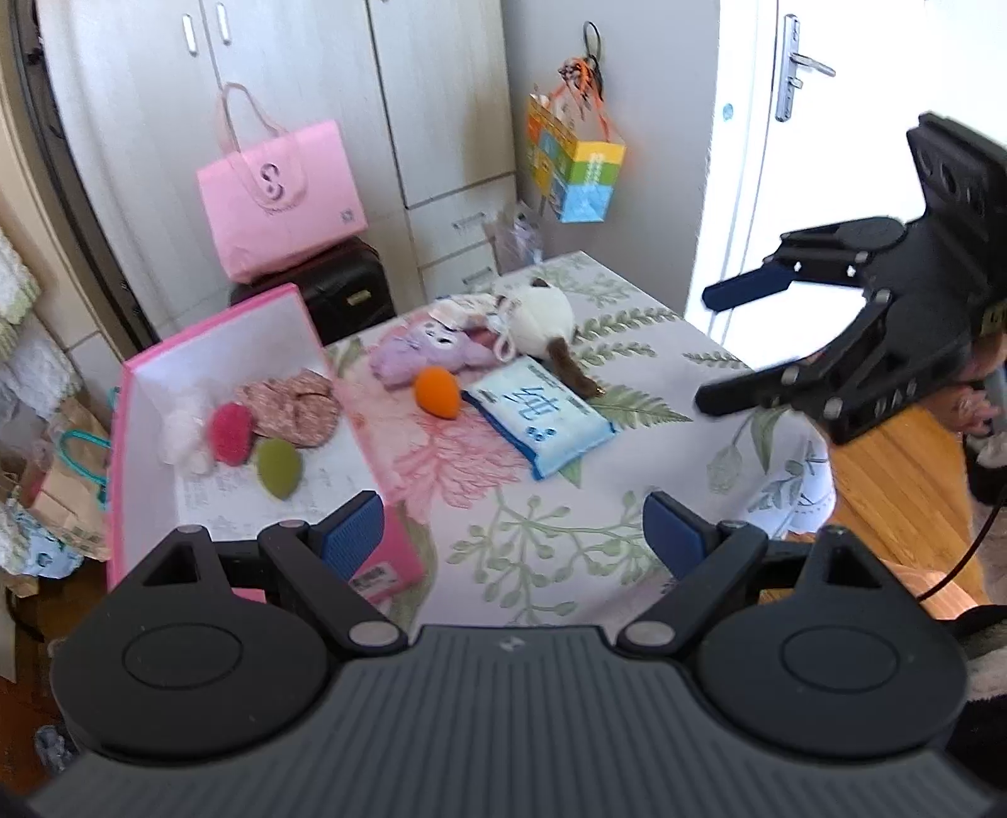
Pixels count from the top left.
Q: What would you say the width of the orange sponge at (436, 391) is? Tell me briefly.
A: The orange sponge at (436, 391) has a width of 4.3 cm.
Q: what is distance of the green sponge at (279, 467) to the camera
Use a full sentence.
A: The distance from the camera to the green sponge at (279, 467) comes out to 36.5 cm.
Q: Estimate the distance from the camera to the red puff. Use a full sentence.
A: The camera sees the red puff at a depth of 38.7 cm.
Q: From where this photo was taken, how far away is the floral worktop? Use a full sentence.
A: Along the camera's viewing axis, the floral worktop is 34.2 cm out.
